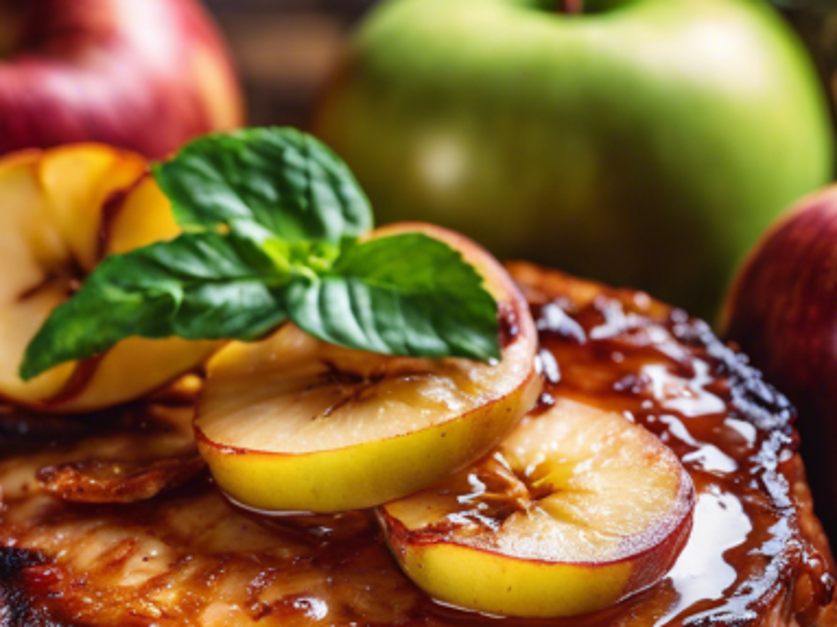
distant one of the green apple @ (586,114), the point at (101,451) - the green apple @ (586,114)
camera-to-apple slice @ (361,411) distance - 0.28 m
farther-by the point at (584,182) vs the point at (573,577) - 0.13 m
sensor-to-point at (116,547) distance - 0.29 m
